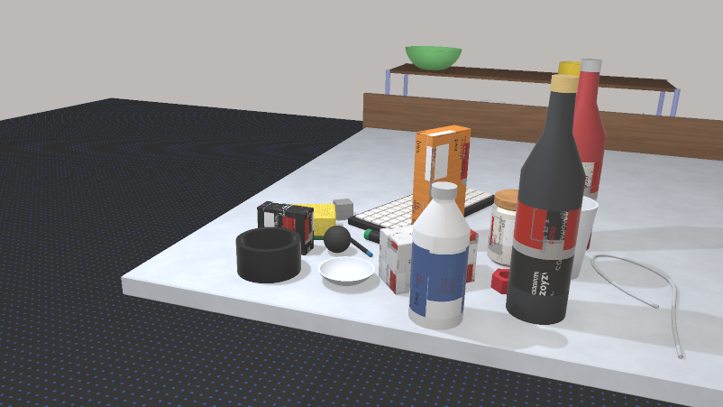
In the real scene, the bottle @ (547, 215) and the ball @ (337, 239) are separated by 34 cm, point to point.
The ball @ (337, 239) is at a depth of 90 cm.
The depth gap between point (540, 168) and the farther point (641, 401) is 106 cm.
